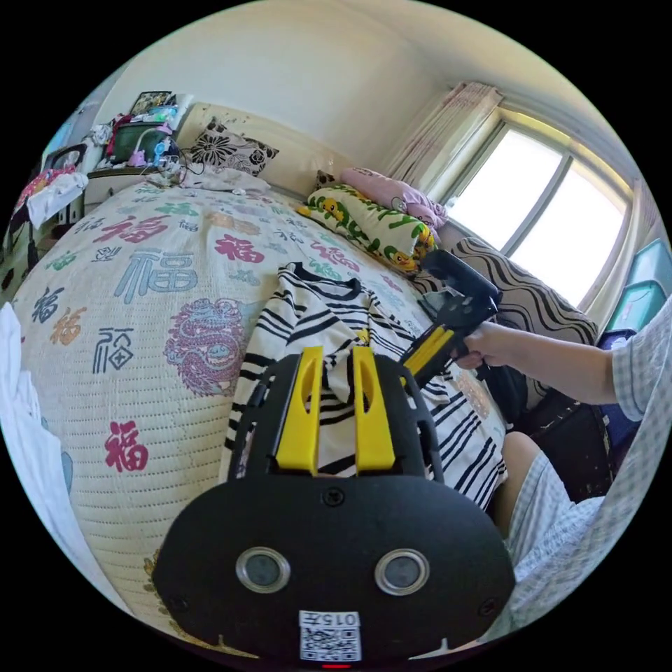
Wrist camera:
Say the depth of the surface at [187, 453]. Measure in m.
approximately 0.158 m
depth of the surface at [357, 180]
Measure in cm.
approximately 136.2 cm
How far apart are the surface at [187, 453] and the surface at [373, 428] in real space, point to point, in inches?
approximately 8.6 in
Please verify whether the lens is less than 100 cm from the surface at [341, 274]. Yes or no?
yes
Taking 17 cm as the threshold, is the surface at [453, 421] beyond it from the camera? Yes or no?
yes
